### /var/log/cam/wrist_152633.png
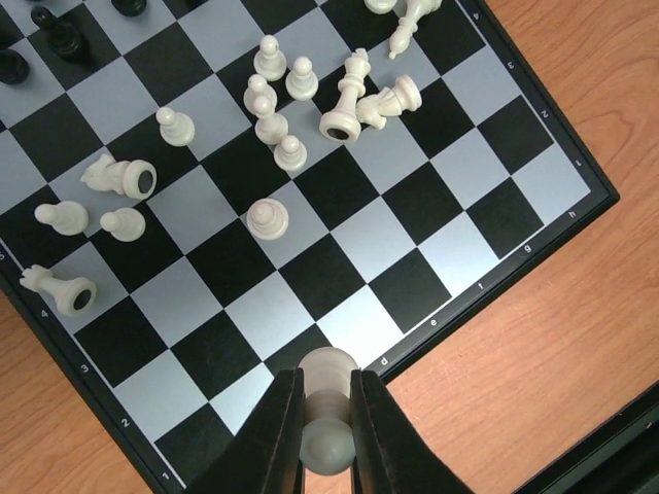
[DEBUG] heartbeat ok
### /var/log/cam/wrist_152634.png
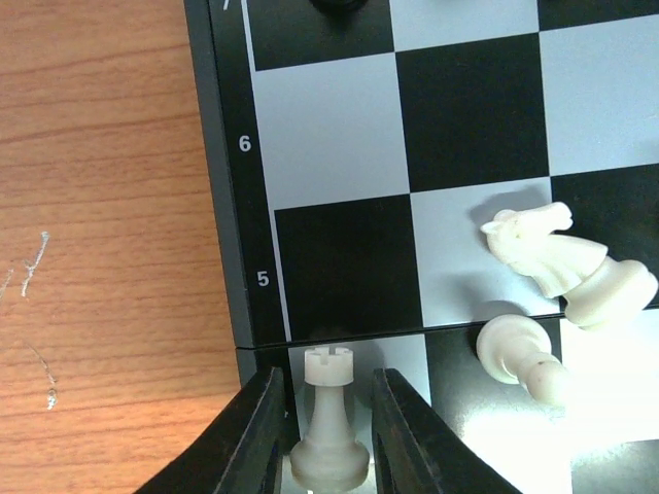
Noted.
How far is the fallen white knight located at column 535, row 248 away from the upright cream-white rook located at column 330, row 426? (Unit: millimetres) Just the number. 57
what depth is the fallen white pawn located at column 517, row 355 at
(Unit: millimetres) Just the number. 83
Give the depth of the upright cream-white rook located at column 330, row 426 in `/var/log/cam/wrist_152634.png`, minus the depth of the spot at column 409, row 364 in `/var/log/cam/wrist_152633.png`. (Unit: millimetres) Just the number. -115
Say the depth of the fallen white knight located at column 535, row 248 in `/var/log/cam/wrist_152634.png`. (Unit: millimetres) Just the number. 84
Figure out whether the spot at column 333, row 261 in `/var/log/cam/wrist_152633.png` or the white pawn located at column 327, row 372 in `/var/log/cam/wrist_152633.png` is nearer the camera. white pawn located at column 327, row 372 in `/var/log/cam/wrist_152633.png`
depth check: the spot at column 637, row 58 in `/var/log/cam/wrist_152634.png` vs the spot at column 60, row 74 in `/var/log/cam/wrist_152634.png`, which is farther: spot at column 60, row 74 in `/var/log/cam/wrist_152634.png`
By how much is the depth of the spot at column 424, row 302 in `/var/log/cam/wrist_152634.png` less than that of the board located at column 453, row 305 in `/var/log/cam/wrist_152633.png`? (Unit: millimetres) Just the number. 109
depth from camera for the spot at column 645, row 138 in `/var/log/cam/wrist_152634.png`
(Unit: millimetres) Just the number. 88
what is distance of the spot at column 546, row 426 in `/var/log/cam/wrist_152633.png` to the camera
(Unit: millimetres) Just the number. 224
